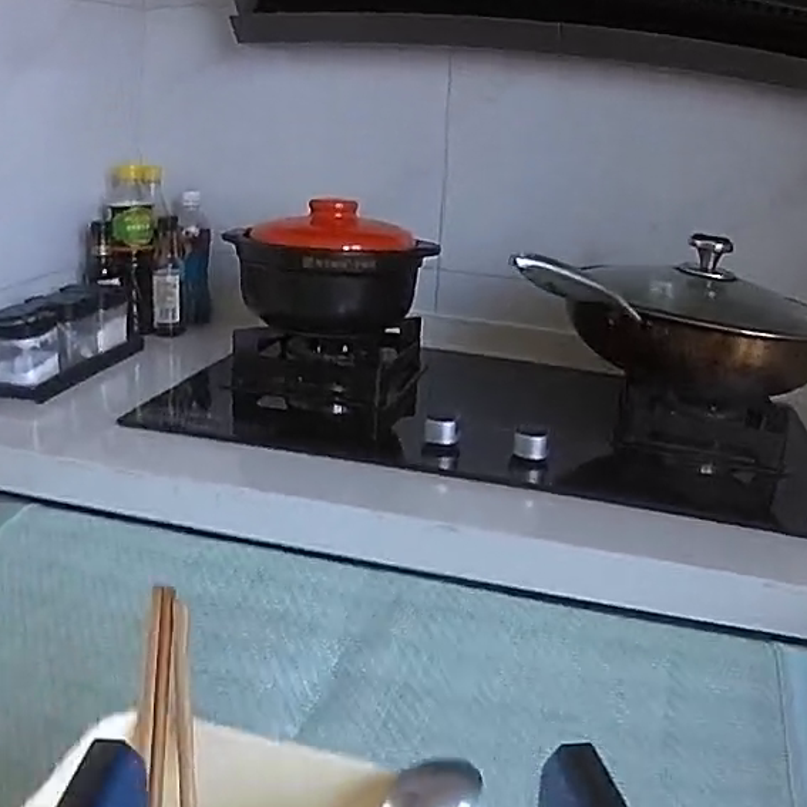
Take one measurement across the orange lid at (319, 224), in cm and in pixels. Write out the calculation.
Physical span ≈ 15.8 cm
Edges: (258, 224), (396, 224)
Apparent span = 396 - 258 = 138 px
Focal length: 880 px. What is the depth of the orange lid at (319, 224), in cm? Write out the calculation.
Distance from the camera = focal length * physical span / apparent span = 880 * 15.8 / 138 = 100.8 cm
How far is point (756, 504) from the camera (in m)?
0.760
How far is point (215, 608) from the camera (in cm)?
68.7
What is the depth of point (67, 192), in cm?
110.2
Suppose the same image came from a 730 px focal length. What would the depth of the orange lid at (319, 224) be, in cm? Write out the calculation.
Distance from the camera = focal length * physical span / apparent span = 730 * 15.8 / 138 = 83.6 cm
